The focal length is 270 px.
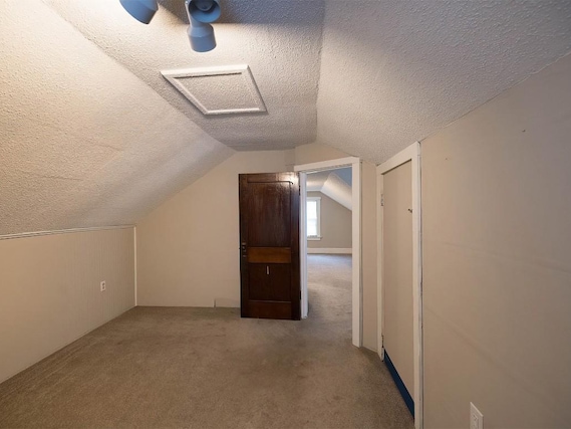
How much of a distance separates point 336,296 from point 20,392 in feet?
12.0

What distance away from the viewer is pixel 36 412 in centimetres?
176

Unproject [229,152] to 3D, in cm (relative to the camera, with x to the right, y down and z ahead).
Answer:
(-75, -82, 357)

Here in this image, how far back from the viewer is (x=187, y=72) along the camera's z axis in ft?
4.93

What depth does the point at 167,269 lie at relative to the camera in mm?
3836

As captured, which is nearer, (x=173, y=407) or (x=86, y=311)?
(x=173, y=407)

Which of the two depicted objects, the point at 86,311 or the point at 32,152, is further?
the point at 86,311

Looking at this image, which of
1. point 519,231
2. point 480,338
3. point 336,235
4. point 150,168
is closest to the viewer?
point 519,231

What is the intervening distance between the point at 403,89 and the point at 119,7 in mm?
1228

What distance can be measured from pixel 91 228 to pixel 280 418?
276 centimetres

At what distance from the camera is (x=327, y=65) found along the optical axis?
140 centimetres

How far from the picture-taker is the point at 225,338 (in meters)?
2.86

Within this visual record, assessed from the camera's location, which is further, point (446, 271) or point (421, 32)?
point (446, 271)

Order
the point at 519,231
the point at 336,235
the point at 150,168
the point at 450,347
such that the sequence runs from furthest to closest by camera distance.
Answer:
the point at 336,235 > the point at 150,168 > the point at 450,347 > the point at 519,231

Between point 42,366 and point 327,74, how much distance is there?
10.5 feet

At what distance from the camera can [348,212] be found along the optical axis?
342 inches

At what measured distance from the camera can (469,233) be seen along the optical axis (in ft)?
3.86

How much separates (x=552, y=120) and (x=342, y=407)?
193cm

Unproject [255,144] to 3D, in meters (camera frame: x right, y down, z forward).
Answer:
(-0.37, -0.84, 3.24)

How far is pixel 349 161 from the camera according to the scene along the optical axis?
280 cm

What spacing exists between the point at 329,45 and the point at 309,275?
5.02 metres

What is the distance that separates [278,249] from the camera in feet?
11.1

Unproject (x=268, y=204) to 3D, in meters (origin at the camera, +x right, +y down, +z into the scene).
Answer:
(-0.22, -0.13, 3.40)
